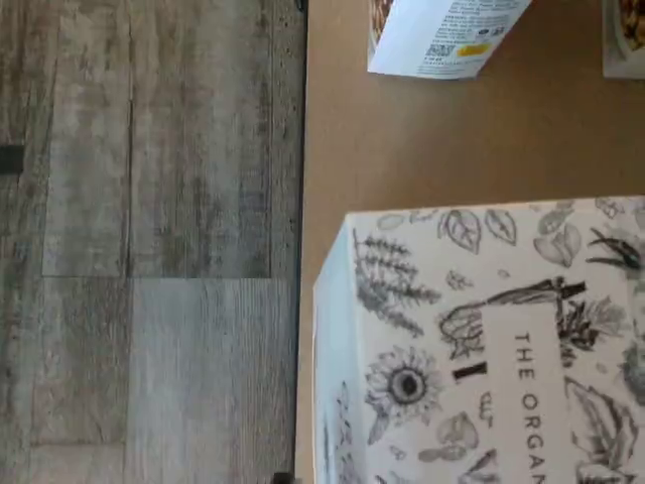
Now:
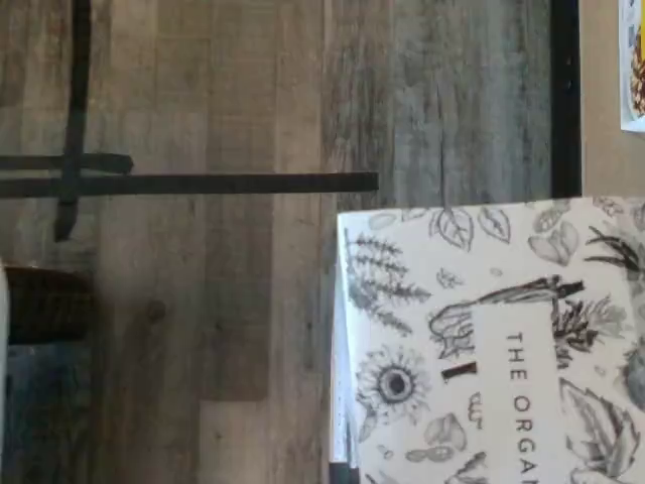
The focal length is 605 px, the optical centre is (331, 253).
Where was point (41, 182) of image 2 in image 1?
out of view
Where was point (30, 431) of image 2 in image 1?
out of view
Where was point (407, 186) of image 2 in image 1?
[72, 167]
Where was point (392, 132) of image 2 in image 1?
[51, 82]
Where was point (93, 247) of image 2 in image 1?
out of view
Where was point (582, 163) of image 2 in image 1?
[306, 126]
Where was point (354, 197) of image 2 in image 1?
out of view
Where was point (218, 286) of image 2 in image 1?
out of view
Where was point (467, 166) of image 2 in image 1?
[171, 138]
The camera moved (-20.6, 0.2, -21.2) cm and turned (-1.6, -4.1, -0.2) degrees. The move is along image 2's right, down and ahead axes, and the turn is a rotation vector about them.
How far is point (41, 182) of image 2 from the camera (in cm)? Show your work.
Same point in image 1: out of view, so can't triangulate
Depth by eye ≈ 59.3 cm
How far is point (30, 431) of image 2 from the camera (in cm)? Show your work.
Same point in image 1: out of view, so can't triangulate
Depth by eye ≈ 56.7 cm
